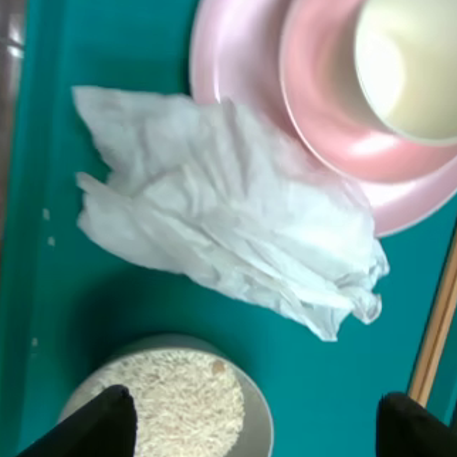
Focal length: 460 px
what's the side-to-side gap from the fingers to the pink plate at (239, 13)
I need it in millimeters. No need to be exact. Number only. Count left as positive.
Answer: 10
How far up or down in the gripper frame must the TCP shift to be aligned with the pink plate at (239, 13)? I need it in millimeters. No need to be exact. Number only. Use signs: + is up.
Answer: 76
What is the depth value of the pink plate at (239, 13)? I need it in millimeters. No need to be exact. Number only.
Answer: 251
